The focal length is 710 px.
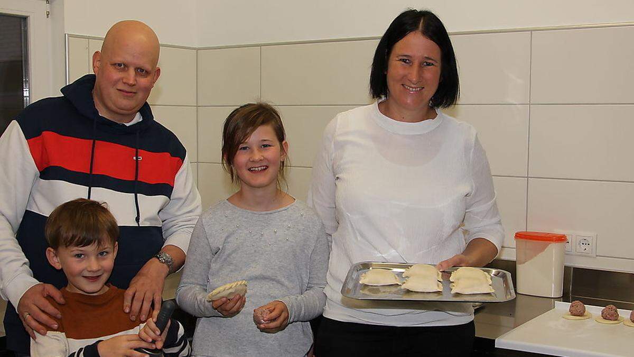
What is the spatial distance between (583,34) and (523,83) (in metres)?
0.23

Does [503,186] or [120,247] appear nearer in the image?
[120,247]

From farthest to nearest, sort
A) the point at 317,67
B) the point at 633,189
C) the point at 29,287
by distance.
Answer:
the point at 317,67 > the point at 633,189 > the point at 29,287

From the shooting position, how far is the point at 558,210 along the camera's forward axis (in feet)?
7.39

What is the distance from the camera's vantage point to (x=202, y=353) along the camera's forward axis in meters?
1.66

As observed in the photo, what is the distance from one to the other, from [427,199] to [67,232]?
82cm

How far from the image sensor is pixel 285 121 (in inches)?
109

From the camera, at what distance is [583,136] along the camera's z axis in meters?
2.20

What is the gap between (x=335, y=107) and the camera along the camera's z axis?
8.64ft

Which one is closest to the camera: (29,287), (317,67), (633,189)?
(29,287)

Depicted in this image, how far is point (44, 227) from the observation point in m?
1.71

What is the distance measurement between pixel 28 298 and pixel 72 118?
0.46 m

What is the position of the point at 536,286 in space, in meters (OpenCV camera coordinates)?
(0.70, 0.34, 2.25)

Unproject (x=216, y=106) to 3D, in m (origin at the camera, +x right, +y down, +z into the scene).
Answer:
(-0.42, -0.30, 2.92)

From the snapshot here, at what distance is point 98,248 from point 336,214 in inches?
22.6

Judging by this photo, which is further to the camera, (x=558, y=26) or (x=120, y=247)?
(x=558, y=26)

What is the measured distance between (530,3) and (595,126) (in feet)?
1.45

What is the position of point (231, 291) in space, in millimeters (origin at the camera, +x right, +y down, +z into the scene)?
(-184, 241, 1512)

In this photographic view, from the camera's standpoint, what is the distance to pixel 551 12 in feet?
7.32

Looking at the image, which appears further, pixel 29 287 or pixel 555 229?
pixel 555 229

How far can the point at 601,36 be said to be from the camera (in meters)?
2.16

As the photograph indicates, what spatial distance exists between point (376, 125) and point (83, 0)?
4.34ft

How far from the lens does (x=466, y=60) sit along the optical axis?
2.36 meters
